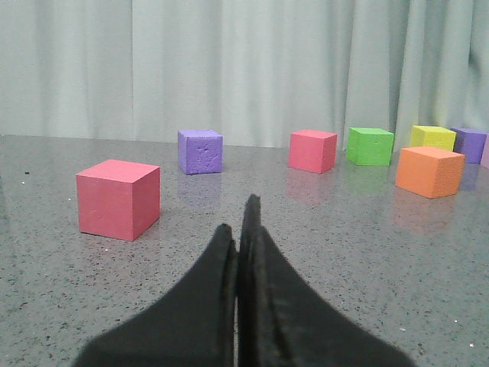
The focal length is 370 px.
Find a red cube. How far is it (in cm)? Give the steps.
Pixel: (118, 191)
Edge pixels: (78, 200), (159, 200)
Span in the image = 159 - 78 = 81 px
True span ≈ 7.9 cm
Distance = focal length × true span / span in the image = 370 × 7.9 / 81 = 36.1 cm
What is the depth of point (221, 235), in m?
0.115
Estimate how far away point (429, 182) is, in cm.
52.7
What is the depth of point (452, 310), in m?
0.287
